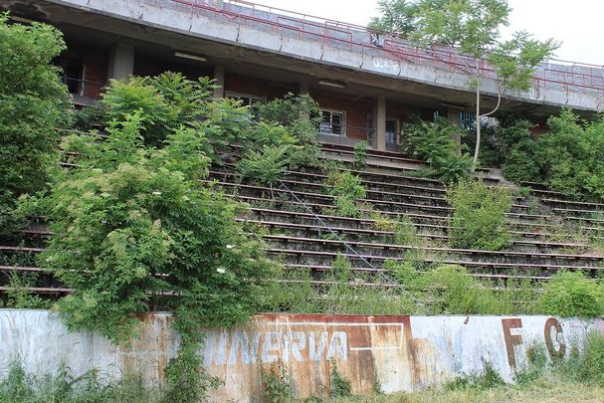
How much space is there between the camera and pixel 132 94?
15.0 m

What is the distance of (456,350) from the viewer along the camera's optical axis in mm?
9486

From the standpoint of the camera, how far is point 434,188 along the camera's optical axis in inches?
823

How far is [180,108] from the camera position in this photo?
16040 mm

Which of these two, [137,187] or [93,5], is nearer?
[137,187]

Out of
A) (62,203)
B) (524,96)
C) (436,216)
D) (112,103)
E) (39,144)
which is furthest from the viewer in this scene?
(524,96)

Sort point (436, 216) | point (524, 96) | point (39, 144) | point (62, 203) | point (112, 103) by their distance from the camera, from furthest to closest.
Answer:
point (524, 96)
point (436, 216)
point (112, 103)
point (39, 144)
point (62, 203)

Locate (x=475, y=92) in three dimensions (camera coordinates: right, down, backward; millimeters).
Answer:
(7589, -4802, -24603)

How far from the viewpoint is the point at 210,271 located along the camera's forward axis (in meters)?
7.71

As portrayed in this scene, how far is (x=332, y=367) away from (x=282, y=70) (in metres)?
16.6

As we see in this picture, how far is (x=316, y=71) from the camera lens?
2284cm

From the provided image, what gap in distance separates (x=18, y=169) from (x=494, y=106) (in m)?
21.9

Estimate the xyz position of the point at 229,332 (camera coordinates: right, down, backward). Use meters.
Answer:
(-1.01, 1.82, -7.73)

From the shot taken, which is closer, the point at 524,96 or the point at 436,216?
the point at 436,216

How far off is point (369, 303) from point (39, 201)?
5714 millimetres

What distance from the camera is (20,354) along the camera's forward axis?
6612 mm

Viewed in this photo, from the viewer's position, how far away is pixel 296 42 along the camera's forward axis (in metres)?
21.6

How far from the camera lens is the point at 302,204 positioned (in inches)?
631

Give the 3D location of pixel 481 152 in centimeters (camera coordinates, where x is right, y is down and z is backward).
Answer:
(819, -223, -2571)

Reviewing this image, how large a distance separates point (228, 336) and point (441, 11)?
806 inches

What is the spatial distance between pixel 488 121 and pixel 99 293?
24.5 m

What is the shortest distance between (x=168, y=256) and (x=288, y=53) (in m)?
15.7
